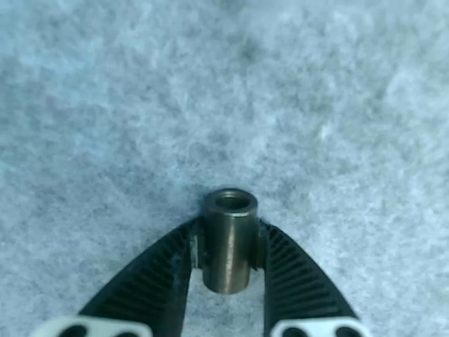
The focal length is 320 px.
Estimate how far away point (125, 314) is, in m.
0.078
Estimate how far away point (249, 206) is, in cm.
10.3
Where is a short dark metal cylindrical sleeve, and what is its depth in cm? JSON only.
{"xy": [229, 246], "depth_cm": 10.5}
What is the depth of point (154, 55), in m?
0.092
